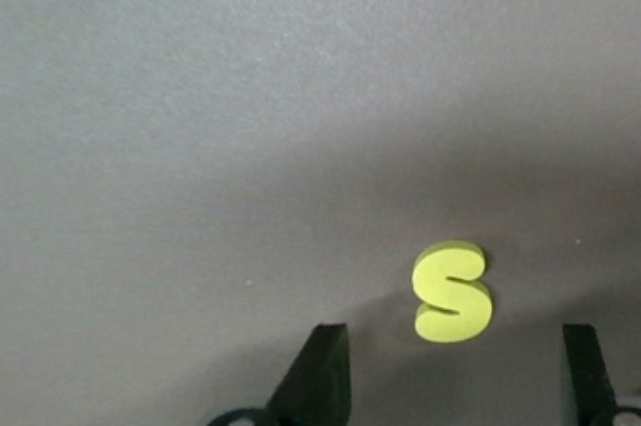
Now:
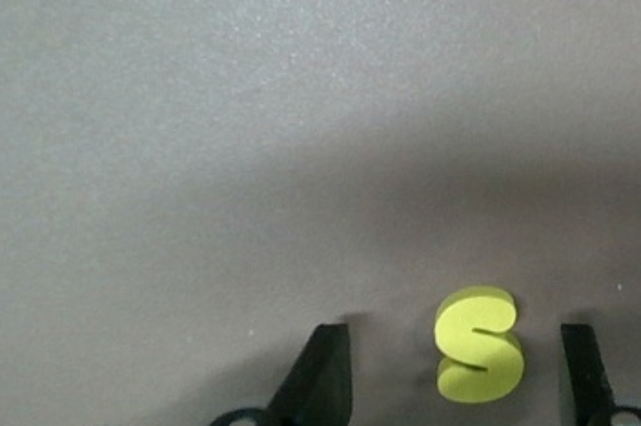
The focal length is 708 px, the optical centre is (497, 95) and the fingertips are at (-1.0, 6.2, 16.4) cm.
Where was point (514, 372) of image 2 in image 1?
[483, 314]
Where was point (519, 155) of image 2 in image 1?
[488, 125]
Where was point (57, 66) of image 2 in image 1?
[73, 45]
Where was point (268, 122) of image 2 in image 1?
[263, 95]
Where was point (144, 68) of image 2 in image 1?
[151, 46]
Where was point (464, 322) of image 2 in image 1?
[438, 272]
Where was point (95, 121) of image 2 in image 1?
[107, 94]
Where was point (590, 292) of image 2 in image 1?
[553, 245]
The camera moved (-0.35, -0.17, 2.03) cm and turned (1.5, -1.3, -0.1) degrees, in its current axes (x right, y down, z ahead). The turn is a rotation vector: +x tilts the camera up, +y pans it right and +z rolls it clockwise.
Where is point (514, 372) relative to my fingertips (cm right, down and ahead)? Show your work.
Same point in image 1: (483, 314)
Lens distortion: small
Without the rotation = (483, 314) rotated by (-1.5, 1.3, 0.1) degrees = (499, 334)
Parallax in y = 334 - 372 = -38 px
Pixels from centre = 334 - 95 = 239 px
Depth = (focal length * move down - pixels from centre * move ahead) / parallax = (708 * (-0.17) - 239 * 2.03) / (-38) = (-120.36 - 485.17) / (-38) = -605.53 / (-38) = 15.9 cm
Right of the camera = (x - centre x) * depth / focal length = (514 - 497) * 15.9 / 708 = 0.4 cm
Down from the camera = (y - centre y) * depth / focal length = (372 - 95) * 15.9 / 708 = 6.2 cm
Offset = (right, down, depth) - fingertips = (0.4, 6.2, 15.9) - (-1.0, 6.2, 16.4) = (1.4, 0.0, -0.5) cm
Between the fingers? yes
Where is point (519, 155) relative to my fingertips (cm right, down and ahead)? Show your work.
Same point in image 1: (488, 125)
Lens distortion: small
Without the rotation = (488, 125) rotated by (-1.5, 1.3, 0.1) degrees = (504, 144)
Parallax in x = 504 - 519 = -15 px
Pixels from centre = 504 - 497 = 7 px
Depth = (focal length * move right - pixels from centre * move ahead) / parallax = (708 * (-0.35) - 7 * 2.03) / (-15) = (-247.8 - 14.21) / (-15) = -262.01 / (-15) = 17.5 cm
Right of the camera = (x - centre x) * depth / focal length = (519 - 497) * 17.5 / 708 = 0.5 cm
Down from the camera = (y - centre y) * depth / focal length = (155 - 95) * 17.5 / 708 = 1.5 cm
Offset = (right, down, depth) - fingertips = (0.5, 1.5, 17.5) - (-1.0, 6.2, 16.4) = (1.5, -4.7, 1.1) cm
Between the fingers? no
